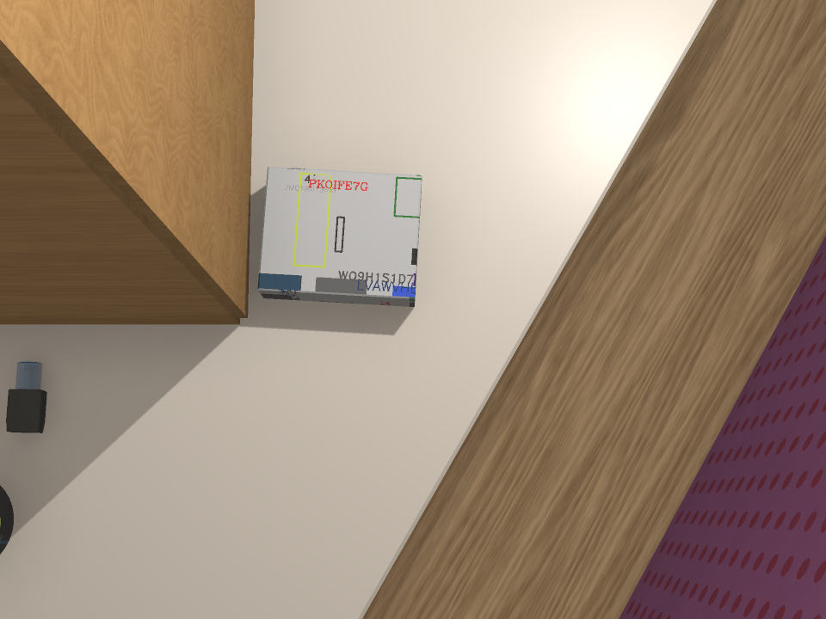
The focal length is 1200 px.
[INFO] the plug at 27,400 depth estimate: 644 mm
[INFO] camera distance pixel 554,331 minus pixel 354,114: 735 mm
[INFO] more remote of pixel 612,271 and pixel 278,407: pixel 612,271
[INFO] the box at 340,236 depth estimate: 642 mm
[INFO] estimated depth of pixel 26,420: 643 mm
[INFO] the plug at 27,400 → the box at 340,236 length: 189 mm
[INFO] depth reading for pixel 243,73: 645 mm
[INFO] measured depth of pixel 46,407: 653 mm
